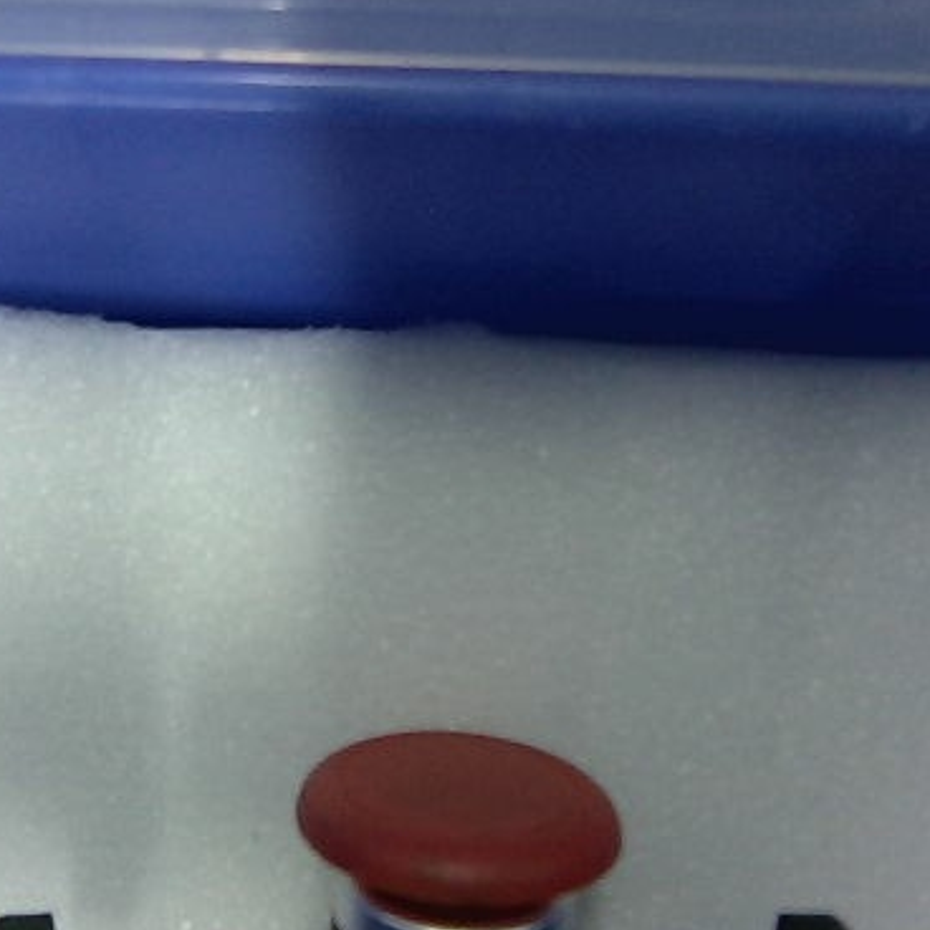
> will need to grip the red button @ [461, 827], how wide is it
Around 37 mm, I'd say.
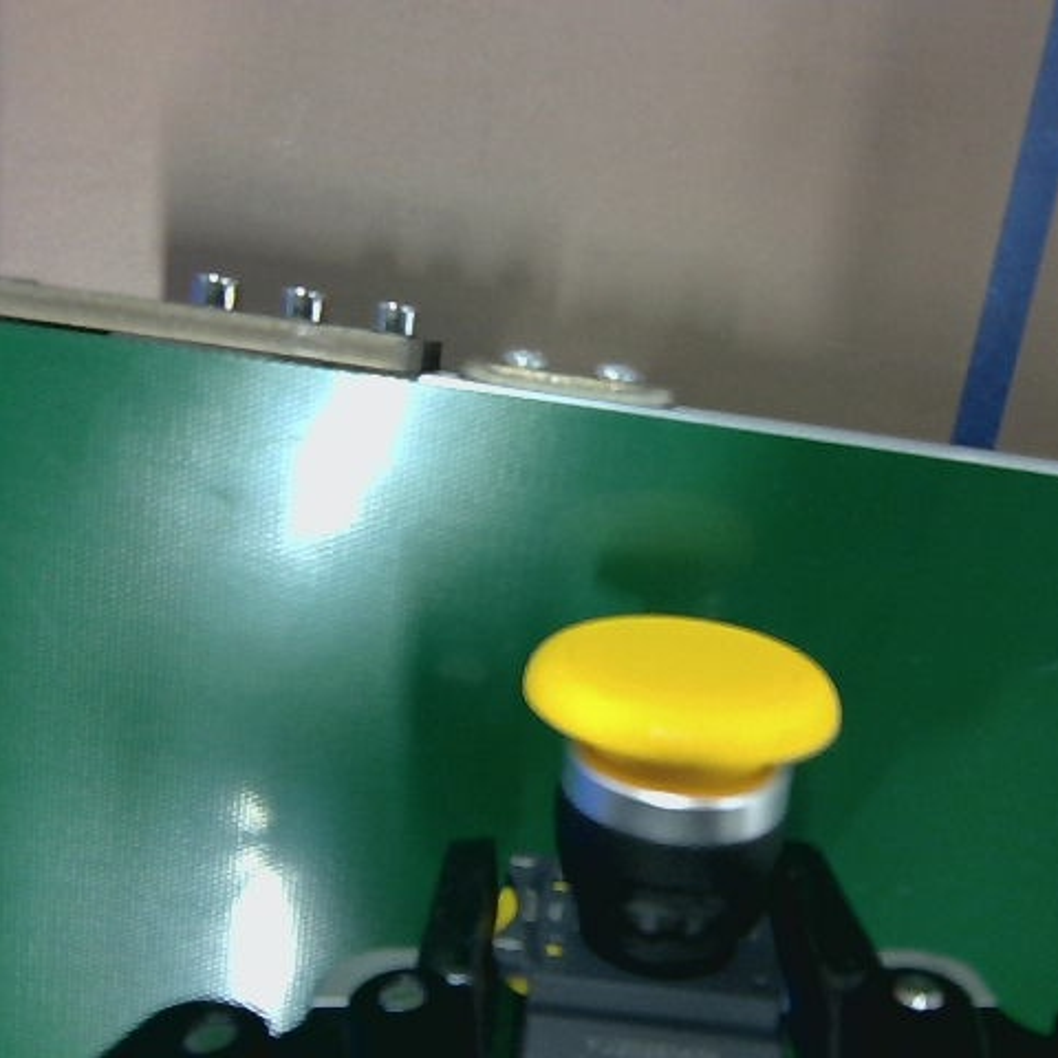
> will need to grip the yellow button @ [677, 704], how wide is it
Around 41 mm, I'd say.
